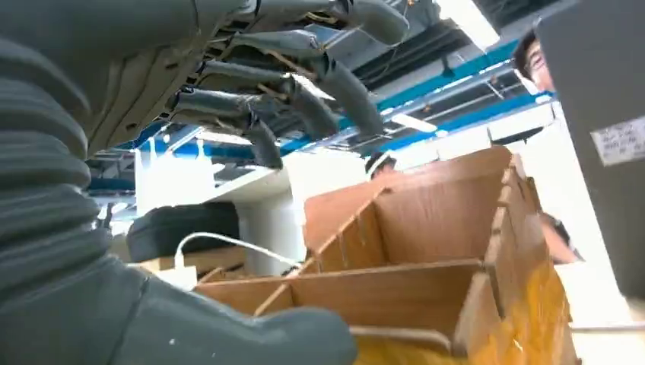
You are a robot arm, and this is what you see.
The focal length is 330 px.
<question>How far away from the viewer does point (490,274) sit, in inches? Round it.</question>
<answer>4 inches</answer>
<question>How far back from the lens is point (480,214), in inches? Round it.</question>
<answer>9 inches</answer>
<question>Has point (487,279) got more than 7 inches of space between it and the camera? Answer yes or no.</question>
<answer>no</answer>
